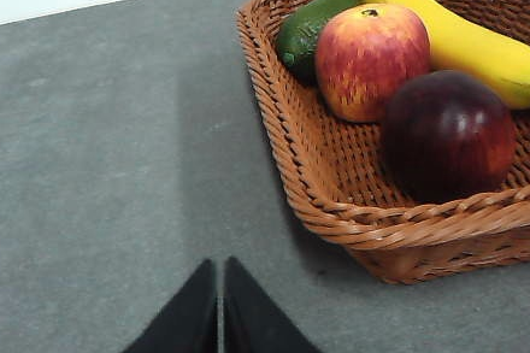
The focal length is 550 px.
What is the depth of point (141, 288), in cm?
28.2
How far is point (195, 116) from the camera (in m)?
0.42
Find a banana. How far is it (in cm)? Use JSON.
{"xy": [516, 70], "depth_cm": 30.8}
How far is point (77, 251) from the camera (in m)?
0.31
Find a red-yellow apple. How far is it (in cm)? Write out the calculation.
Position in the image: (374, 45)
Endpoints: (372, 4), (372, 121)
Size in the image = 121 - 4 = 117 px
Physical size ≈ 7.1 cm
Depth = focal length · physical size / size in the image = 550 · 7.1 / 117 = 33.4 cm
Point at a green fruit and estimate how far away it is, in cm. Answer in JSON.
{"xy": [301, 27], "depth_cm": 38.3}
